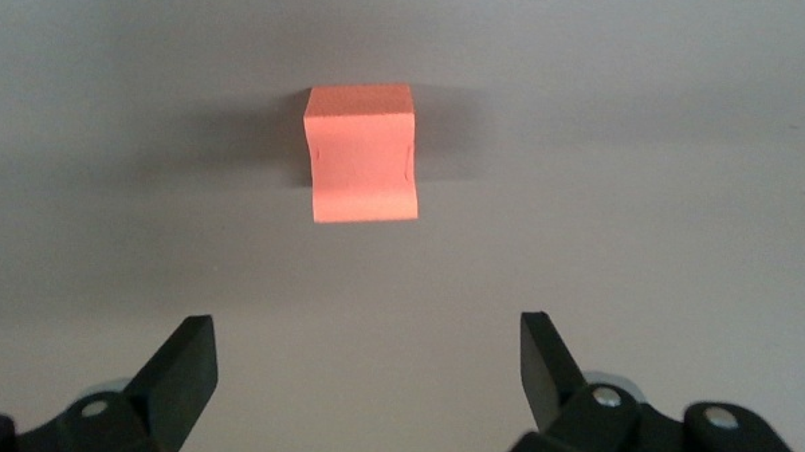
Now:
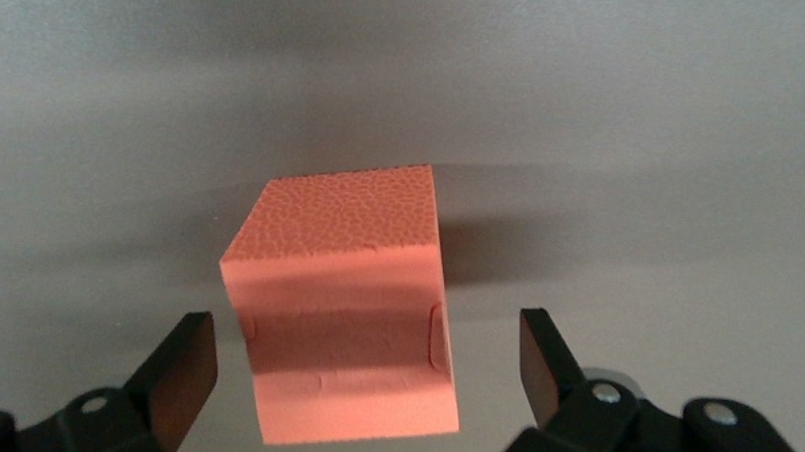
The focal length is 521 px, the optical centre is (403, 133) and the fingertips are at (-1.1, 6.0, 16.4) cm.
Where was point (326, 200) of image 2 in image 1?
[351, 96]
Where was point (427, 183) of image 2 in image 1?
[407, 91]
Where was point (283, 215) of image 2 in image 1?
[329, 101]
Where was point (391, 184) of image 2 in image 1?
[386, 90]
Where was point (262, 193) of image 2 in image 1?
[310, 93]
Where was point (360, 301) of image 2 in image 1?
[372, 140]
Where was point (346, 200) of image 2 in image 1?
[363, 96]
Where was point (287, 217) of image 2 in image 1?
[332, 102]
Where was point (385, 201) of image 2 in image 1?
[384, 97]
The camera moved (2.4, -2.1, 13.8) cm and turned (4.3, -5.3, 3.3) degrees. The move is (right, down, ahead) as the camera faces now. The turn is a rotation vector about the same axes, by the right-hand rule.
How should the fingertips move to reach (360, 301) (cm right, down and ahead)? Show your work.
In image 1: (372, 140)
Lens distortion: small
With the camera's turn undone = (372, 140) rotated by (-4.3, 5.3, -3.3) degrees = (422, 180)
Parallax in y = 180 - 301 = -121 px
Pixels from centre = 180 - 133 = 47 px
Depth = (focal length * move down - pixels from centre * move ahead) / parallax = (521 * (-2.1) - 47 * 13.8) / (-121) = (-1094.1 - 648.6) / (-121) = -1742.7 / (-121) = 14.4 cm
Right of the camera = (x - centre x) * depth / focal length = (360 - 403) * 14.4 / 521 = -1.2 cm
Down from the camera = (y - centre y) * depth / focal length = (301 - 133) * 14.4 / 521 = 4.6 cm
Offset = (right, down, depth) - fingertips = (-1.2, 4.6, 14.4) - (-1.1, 6.0, 16.4) = (-0.1, -1.4, -2.0) cm
Between the fingers? maybe
